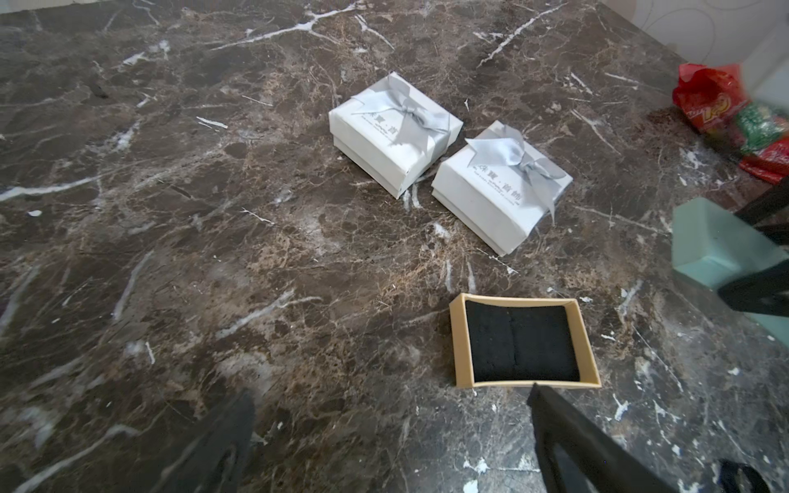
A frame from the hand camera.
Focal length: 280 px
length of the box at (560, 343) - 0.081 m.
